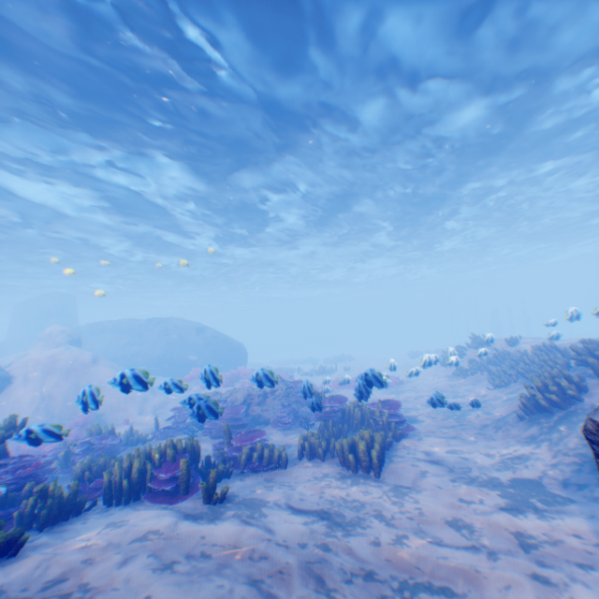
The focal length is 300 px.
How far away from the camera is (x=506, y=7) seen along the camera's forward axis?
9.21m

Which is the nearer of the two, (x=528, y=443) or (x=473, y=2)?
(x=528, y=443)

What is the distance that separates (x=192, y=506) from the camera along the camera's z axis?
16.8 ft

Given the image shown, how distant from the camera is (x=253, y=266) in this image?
3709 centimetres

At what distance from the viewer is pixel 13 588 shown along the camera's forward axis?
2.88 m

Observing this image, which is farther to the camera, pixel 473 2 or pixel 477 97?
pixel 477 97

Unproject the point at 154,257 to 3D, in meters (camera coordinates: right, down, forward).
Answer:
(-14.60, -4.20, 30.23)

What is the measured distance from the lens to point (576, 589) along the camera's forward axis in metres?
3.54

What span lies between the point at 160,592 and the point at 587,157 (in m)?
27.4

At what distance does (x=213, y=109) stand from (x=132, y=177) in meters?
7.02

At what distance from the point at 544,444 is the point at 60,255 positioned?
3454 cm

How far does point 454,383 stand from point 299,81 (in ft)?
50.7

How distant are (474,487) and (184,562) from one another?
549 cm

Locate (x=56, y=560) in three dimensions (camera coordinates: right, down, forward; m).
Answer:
(-2.79, 3.00, 3.44)

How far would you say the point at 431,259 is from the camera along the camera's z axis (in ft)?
140

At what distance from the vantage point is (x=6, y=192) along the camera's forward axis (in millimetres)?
16484

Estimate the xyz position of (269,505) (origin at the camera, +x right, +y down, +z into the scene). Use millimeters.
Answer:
(-539, 3655, 5305)

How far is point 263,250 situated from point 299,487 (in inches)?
1047

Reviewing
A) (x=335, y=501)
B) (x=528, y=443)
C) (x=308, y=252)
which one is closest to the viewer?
(x=335, y=501)

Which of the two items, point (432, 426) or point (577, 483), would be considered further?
point (432, 426)

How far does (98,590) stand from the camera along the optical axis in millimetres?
2801

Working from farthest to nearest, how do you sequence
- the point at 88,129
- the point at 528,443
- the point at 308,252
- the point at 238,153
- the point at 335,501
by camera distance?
1. the point at 308,252
2. the point at 238,153
3. the point at 88,129
4. the point at 528,443
5. the point at 335,501

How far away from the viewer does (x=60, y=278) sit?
34.4 m
